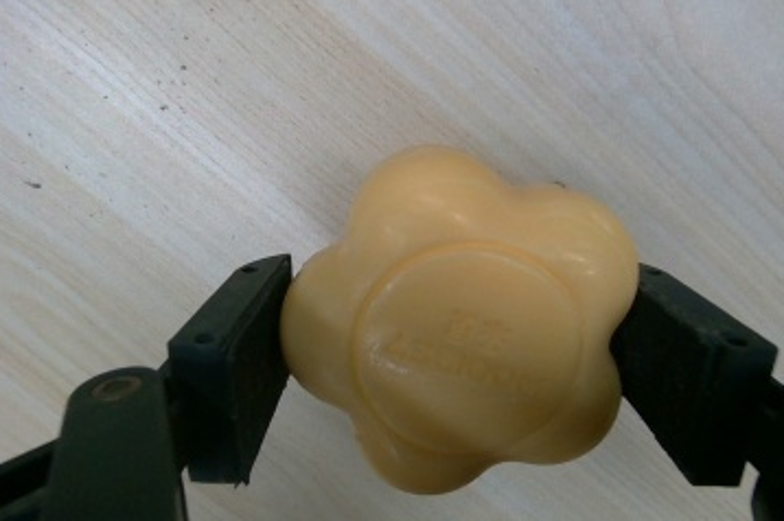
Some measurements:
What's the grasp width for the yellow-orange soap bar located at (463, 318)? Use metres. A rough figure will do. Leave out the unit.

0.06

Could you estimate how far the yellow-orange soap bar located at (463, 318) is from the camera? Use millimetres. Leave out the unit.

73

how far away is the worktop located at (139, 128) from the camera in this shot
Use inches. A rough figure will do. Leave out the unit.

5

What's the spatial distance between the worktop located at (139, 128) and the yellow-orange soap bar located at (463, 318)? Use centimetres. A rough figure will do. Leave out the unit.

11

